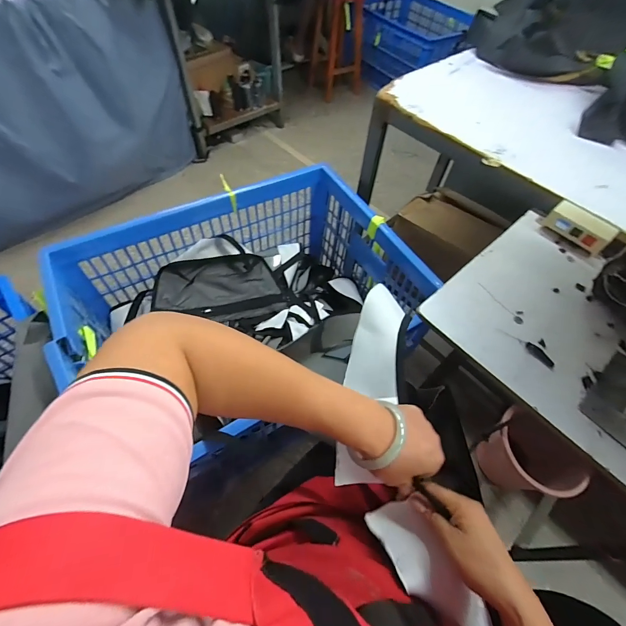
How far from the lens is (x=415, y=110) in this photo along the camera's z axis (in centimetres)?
78.2

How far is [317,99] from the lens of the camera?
2180 millimetres

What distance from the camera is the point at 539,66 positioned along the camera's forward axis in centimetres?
89.2

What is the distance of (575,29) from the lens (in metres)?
0.82

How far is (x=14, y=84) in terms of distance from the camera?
1109 mm

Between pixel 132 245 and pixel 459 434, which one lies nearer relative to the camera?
pixel 459 434

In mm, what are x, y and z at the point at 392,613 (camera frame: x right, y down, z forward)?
(72, 269, 312)

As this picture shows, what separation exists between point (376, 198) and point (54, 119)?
138.2 centimetres

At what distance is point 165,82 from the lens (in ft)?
4.72

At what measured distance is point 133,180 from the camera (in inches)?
61.79

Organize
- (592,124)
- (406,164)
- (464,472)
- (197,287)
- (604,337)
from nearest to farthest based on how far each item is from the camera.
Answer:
(604,337)
(464,472)
(592,124)
(197,287)
(406,164)

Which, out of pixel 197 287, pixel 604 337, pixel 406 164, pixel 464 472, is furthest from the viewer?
pixel 406 164

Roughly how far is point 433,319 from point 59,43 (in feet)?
5.03

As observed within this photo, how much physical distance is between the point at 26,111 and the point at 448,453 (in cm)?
167.8

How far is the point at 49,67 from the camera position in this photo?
1144mm

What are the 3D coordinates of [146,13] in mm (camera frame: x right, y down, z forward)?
(-627, -1135, 1236)

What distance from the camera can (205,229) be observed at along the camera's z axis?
3.279 feet

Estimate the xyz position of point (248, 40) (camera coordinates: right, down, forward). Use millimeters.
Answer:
(-331, -1418, 1685)

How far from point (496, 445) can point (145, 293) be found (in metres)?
1.12

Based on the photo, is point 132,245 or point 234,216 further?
point 234,216

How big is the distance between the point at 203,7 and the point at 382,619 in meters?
2.26

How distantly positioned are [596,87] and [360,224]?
0.73m

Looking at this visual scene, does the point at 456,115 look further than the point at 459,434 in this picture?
Yes
